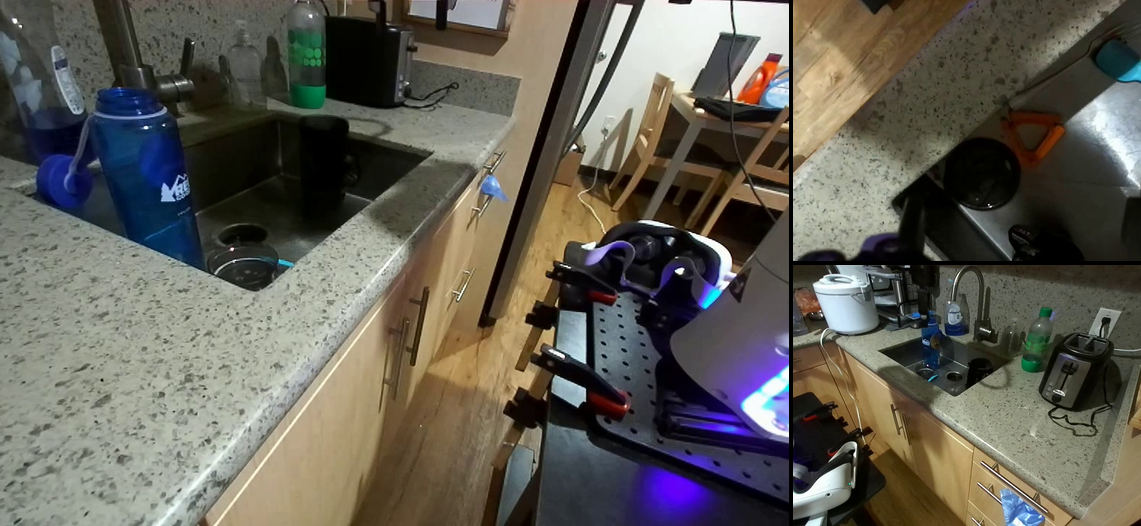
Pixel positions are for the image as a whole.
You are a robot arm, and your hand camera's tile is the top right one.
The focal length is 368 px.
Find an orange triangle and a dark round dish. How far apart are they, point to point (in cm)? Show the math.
Orange triangle: at (1033, 134), depth ~ 51.1 cm
Dark round dish: at (982, 173), depth ~ 52.7 cm
Difference in the image plane ~ 8.8 cm
Depth difference = 52.7 - 51.1 = 1.6 cm
Total distance = sqrt(difference in the image plane**2 + depth difference**2) = sqrt(8.8**2 + 1.6**2) = 8.9 cm
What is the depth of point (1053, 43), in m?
0.329
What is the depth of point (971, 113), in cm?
35.6
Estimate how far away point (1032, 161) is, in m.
0.509
